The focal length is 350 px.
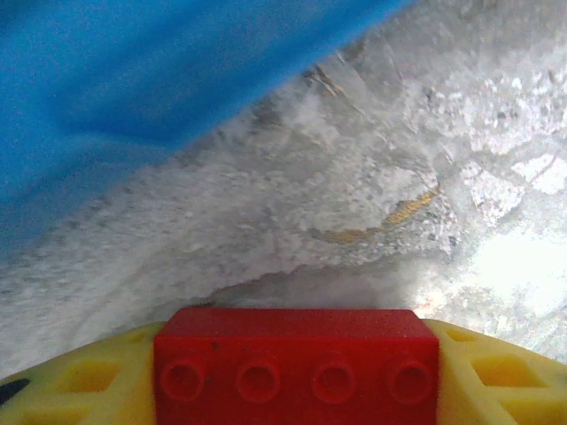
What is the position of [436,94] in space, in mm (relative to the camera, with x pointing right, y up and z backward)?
(42, 34, -98)

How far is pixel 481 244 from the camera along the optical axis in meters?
0.103

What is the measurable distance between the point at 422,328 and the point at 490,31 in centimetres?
8.5

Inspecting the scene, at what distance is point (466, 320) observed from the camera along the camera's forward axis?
105mm

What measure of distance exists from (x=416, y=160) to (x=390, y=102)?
1.8cm

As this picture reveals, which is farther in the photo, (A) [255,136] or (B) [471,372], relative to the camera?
(A) [255,136]

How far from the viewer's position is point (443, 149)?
10.0cm

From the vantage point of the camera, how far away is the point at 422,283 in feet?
0.338

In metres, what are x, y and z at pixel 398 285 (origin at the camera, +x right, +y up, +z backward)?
(0.033, -0.021, -0.103)

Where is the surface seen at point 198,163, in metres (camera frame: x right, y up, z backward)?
(-0.025, 0.014, -0.096)

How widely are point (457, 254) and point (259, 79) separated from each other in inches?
3.00

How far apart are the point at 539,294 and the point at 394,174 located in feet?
0.195

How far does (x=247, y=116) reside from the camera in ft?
0.314

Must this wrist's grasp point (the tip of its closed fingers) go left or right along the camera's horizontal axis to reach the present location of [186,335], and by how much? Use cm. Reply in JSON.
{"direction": "left", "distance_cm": 2.3}

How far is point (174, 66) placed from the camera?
4.9cm

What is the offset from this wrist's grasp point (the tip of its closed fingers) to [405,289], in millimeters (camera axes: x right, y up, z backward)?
(33, 12, -10)

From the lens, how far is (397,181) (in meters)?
0.100

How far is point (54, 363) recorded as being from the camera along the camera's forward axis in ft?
0.231

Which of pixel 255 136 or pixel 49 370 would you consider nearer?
pixel 49 370

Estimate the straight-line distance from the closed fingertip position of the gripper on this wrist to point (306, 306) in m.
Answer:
0.012

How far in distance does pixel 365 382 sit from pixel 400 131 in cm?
6.6

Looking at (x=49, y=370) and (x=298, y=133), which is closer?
(x=49, y=370)

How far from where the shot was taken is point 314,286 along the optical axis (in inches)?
3.98

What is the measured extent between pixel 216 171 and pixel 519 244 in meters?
0.092
